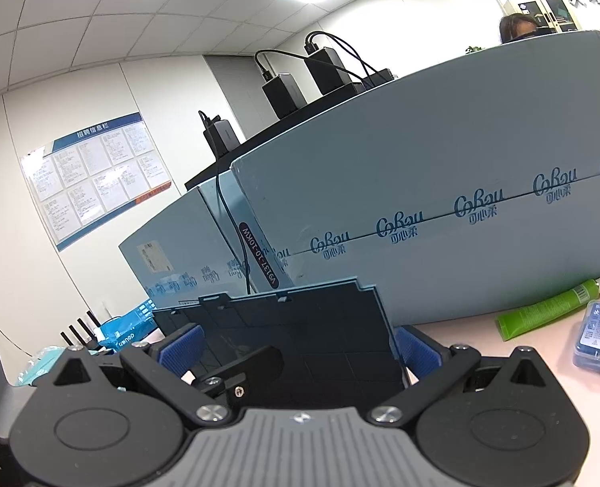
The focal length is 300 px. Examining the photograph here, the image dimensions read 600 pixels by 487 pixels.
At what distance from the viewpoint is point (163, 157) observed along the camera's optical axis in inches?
90.41

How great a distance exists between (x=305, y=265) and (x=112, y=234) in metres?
2.007

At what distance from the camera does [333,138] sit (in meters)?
0.283

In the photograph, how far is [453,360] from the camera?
7.5 centimetres

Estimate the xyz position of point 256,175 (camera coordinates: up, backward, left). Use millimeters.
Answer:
(81, -343, 51)

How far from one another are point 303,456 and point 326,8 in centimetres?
420.6

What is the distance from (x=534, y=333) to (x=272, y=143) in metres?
0.350

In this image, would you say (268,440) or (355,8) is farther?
(355,8)

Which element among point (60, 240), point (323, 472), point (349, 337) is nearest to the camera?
point (323, 472)

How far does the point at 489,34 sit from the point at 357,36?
1688 mm

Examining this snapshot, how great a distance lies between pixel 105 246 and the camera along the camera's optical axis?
5.850ft

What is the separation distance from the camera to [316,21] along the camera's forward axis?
10.542 feet

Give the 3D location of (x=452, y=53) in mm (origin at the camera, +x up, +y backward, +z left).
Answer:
(2270, -2645, -1790)

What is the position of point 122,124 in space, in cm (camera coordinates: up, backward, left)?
(100.9, -201.5, 146.8)

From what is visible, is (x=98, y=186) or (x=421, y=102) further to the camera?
(x=98, y=186)

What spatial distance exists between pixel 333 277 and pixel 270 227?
0.325 ft

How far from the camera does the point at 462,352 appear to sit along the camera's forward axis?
7.9cm

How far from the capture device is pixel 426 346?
98 millimetres

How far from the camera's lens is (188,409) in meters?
0.055

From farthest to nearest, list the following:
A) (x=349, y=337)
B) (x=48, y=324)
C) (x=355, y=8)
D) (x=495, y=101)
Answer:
(x=355, y=8), (x=48, y=324), (x=495, y=101), (x=349, y=337)

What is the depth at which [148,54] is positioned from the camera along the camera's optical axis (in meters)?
2.198

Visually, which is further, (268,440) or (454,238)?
(454,238)

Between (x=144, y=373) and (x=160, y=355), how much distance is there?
1.09 inches
